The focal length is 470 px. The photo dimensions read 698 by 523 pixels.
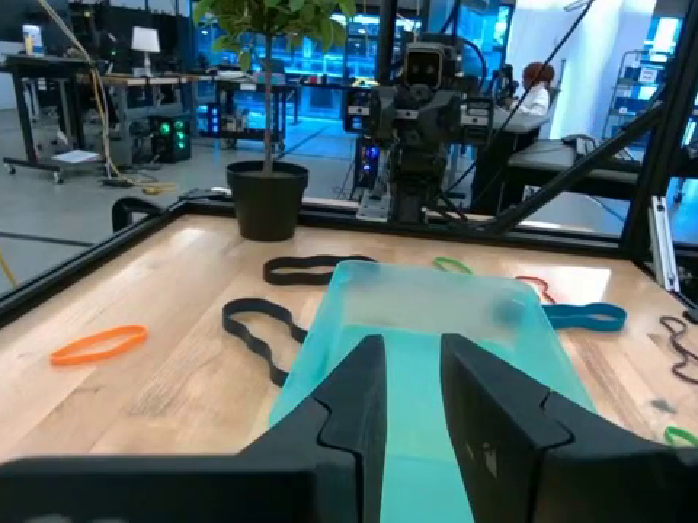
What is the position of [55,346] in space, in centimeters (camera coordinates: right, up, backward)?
(-25.0, -7.3, -40.8)

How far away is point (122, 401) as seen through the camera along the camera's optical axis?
0.349 m

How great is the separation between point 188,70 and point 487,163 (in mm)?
4389

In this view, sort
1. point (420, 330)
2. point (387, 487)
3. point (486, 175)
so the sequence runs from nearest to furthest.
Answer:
point (387, 487) → point (420, 330) → point (486, 175)

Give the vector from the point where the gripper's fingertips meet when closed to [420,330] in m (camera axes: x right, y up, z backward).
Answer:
(0.059, -0.049, -0.364)

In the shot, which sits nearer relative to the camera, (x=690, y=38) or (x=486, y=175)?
(x=690, y=38)

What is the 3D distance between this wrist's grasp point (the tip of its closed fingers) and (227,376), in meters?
0.306

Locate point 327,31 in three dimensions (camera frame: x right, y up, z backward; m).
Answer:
(-0.027, 0.303, -0.620)

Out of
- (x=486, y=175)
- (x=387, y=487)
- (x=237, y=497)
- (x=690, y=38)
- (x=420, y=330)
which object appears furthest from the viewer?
(x=486, y=175)

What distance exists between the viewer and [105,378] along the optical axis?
14.67 inches

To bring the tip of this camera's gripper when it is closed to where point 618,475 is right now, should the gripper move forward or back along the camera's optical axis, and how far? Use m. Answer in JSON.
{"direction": "back", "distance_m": 0.067}

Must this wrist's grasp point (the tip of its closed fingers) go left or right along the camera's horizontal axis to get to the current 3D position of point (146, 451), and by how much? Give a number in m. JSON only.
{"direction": "left", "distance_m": 0.146}

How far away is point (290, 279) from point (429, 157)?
290 mm

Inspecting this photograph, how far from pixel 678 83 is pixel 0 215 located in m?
3.819

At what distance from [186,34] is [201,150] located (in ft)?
4.238

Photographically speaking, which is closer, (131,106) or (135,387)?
(135,387)

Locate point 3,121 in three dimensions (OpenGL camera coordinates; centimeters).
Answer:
(-371.3, 151.1, -517.7)

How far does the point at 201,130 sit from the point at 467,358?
18.642 ft

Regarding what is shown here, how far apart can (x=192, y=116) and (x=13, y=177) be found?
1.736 m

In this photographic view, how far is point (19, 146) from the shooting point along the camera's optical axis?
5046 mm

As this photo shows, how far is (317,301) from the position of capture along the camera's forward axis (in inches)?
20.54

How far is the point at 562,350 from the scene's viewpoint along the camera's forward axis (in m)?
0.339

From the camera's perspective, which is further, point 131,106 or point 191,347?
point 131,106

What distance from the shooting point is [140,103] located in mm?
4575

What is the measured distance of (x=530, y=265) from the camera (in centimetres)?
67.4

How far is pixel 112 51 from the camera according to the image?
409.6 cm

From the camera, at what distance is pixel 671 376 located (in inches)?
16.72
